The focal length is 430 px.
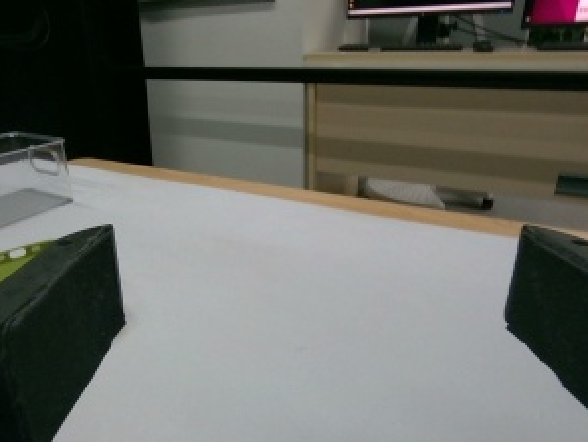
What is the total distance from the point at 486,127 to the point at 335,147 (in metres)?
0.505

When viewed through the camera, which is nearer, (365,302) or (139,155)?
(365,302)

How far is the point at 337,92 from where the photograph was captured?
150.9cm

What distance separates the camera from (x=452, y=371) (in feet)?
0.788

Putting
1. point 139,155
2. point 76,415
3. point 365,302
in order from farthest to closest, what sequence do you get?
1. point 139,155
2. point 365,302
3. point 76,415

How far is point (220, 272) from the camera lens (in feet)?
1.123

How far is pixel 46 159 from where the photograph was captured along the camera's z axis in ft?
1.493

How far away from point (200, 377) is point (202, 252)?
15.3cm

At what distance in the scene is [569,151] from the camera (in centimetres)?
128.1

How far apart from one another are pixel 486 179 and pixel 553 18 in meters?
0.614

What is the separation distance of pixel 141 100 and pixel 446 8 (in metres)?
1.206

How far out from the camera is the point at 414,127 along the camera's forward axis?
4.744ft

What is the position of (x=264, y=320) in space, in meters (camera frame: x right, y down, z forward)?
(-0.020, 0.065, 0.284)

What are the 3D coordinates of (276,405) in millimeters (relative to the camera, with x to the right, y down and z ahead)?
(-9, 93, 218)

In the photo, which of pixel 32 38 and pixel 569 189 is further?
pixel 569 189

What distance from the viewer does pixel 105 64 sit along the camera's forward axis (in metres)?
1.432

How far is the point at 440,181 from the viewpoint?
1488 mm

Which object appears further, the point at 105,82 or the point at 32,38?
the point at 105,82

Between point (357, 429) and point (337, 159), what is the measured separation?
145.4 cm

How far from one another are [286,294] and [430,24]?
1752 millimetres

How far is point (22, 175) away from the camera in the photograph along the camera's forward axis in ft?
1.423

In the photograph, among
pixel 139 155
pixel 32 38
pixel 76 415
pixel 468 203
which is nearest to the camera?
pixel 76 415

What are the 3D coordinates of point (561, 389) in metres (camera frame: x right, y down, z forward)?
(0.138, 0.087, 0.228)
